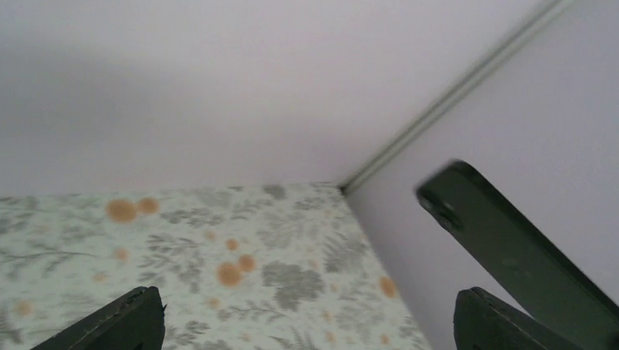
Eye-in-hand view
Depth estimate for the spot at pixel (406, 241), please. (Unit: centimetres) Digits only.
81.7

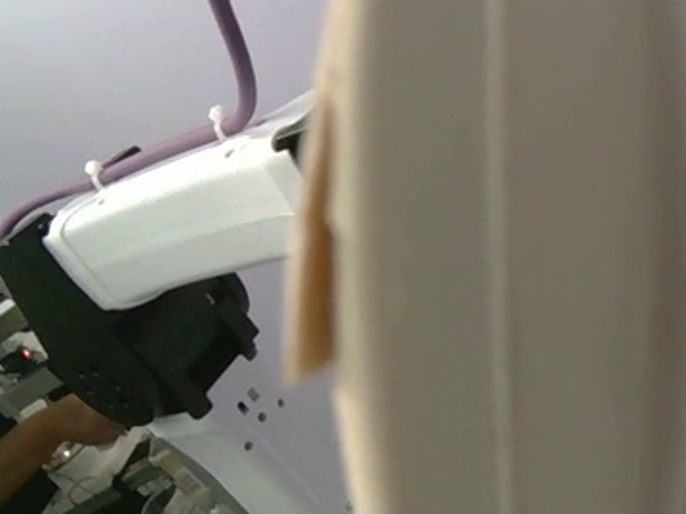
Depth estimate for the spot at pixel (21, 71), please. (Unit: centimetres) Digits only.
80.3

